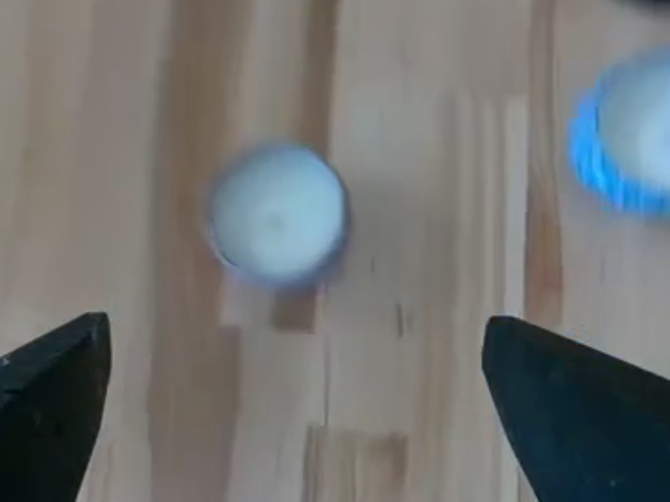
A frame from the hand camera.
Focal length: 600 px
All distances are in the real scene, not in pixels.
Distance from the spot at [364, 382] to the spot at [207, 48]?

Around 18.1 cm.

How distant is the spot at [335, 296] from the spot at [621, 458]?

Around 20.1 cm.

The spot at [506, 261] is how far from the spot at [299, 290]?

Around 9.2 cm.

